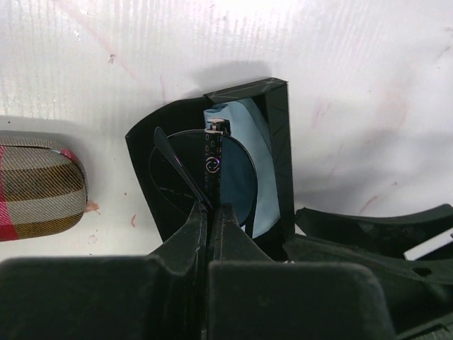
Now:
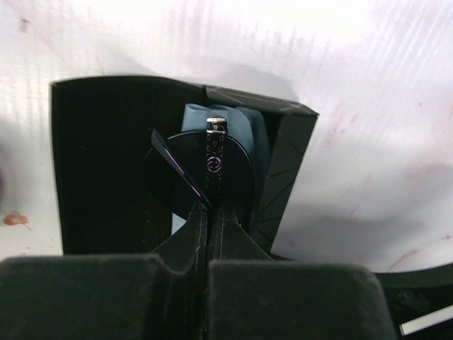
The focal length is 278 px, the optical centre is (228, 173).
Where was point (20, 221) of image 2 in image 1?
[92, 208]
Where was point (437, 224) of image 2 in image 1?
[388, 174]
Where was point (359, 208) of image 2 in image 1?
[337, 168]
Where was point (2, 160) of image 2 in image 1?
[85, 159]
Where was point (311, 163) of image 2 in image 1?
[303, 138]
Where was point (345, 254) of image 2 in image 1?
[330, 205]
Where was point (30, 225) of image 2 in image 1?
[100, 210]
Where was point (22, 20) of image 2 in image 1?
[111, 55]
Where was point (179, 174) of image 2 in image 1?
moved
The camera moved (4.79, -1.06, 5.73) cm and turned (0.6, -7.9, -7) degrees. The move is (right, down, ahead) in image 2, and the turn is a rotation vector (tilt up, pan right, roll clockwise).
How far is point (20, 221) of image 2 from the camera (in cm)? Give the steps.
Match in image 1: (92, 208)
Lens distortion: small
With the camera's turn undone = (92, 208) rotated by (-0.6, 7.9, 7) degrees = (133, 195)
Disparity in x = 133 - 20 = 113 px
Pixels from centre = 133 - 228 = -95 px
Depth = (focal length * move right - pixels from centre * move ahead) / disparity = (278 * 4.79 - (-95) * 5.73) / 113 = (1331.62 - (-544.35)) / 113 = 1875.97 / 113 = 16.6 cm
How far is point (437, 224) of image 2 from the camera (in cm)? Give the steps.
Match in image 1: (388, 174)
Lens distortion: small
With the camera's turn undone = (388, 174) rotated by (-0.6, 7.9, 7) degrees = (442, 201)
Disparity in y = 201 - 224 = -23 px
Pixels from centre = 201 - 173 = 28 px
Depth = (focal length * move down - pixels from centre * move ahead) / disparity = (278 * (-1.06) - 28 * 5.73) / (-23) = (-294.68 - 160.44) / (-23) = -455.12 / (-23) = 19.8 cm
